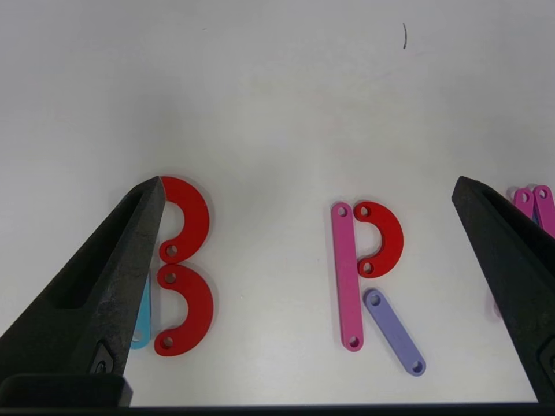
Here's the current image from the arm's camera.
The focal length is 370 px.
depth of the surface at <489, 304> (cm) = 35.5
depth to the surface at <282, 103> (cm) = 34.3
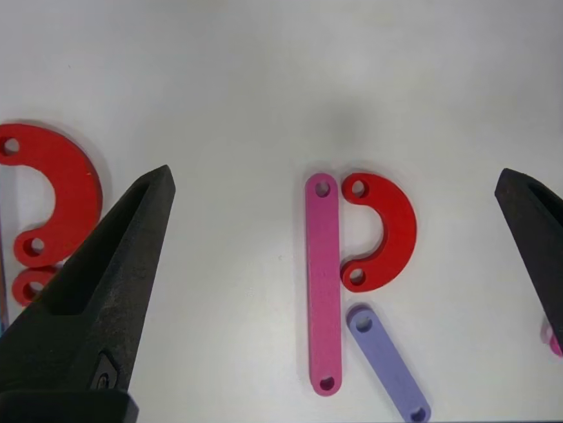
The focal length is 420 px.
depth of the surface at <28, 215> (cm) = 22.2
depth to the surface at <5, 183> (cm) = 21.9
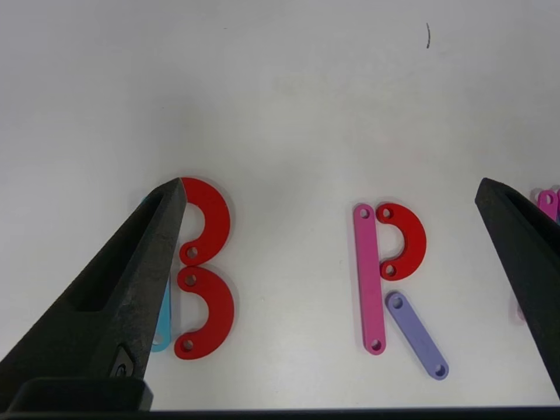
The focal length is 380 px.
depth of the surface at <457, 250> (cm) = 34.2
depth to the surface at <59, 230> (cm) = 30.7
